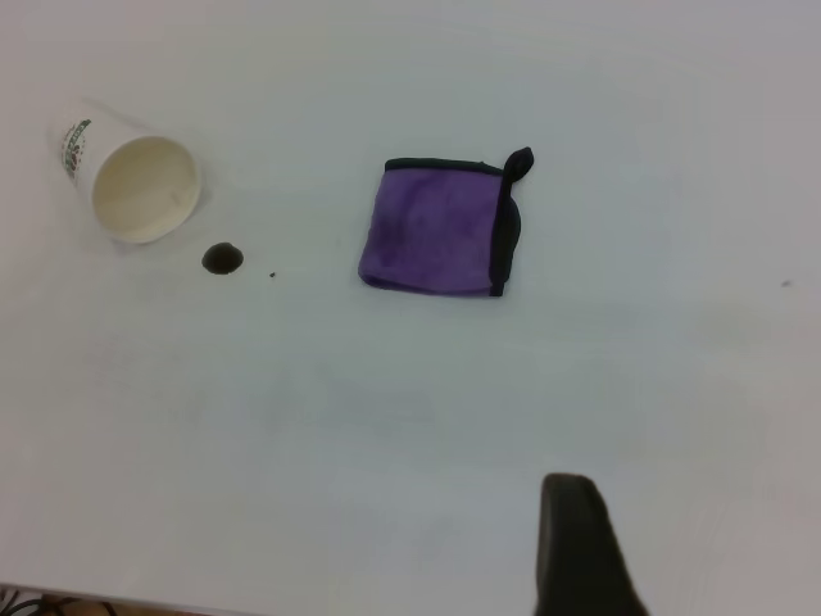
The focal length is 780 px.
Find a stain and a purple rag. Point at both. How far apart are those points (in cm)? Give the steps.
Stain: pixel (223, 257), depth: about 60.5 cm
Purple rag: pixel (445, 223), depth: about 59.5 cm
Offset across the image: about 17.3 cm
Depth offset = 60.5 - 59.5 = 1.0 cm
Distance = sqrt(offset across the image^2 + depth offset^2) = sqrt(17.3^2 + 1.0^2) = 17.3 cm
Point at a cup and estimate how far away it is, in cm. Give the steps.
Location: (137, 179)
Edges: (83, 100), (172, 227)
Apparent span = sqrt((172 - 83)^2 + (227 - 100)^2) = 155 px
Actual span: about 11.6 cm
Distance from the camera = focal length * actual span / apparent span = 780 * 11.6 / 155 = 58.4 cm
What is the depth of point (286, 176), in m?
0.645
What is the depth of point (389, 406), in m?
0.526
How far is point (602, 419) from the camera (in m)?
0.510
